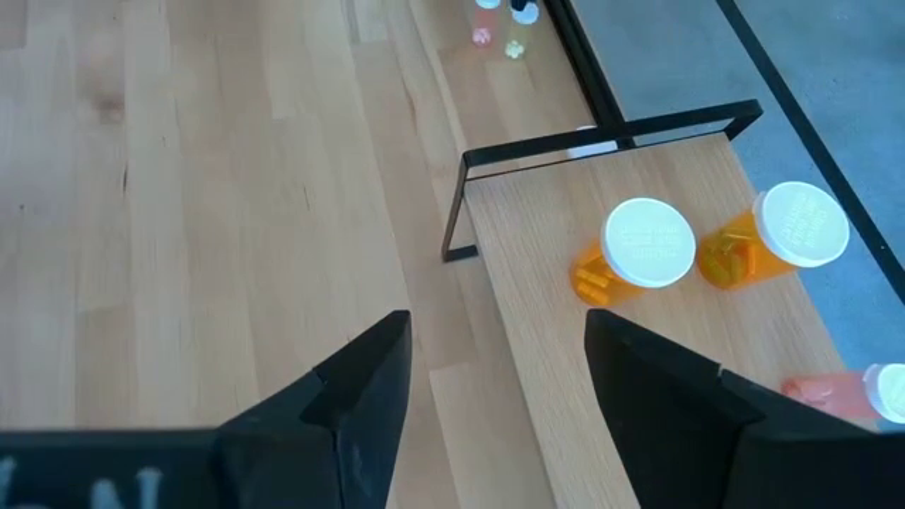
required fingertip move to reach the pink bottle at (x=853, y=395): 194mm to the right / 93mm down / 94mm forward
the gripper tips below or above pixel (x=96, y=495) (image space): above
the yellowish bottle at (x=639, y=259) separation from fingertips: 140mm
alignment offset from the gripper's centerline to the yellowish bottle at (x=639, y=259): 81mm to the right / 26mm down
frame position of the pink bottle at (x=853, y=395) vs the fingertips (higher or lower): lower
